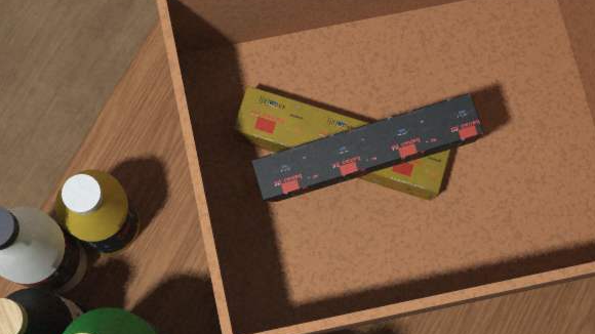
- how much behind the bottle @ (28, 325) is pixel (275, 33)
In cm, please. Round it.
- 26 cm
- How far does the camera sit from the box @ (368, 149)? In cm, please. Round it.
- 80 cm
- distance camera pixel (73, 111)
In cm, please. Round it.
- 169 cm
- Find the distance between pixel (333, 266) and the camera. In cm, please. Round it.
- 90 cm
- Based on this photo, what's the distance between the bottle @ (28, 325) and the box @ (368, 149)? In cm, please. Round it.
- 31 cm
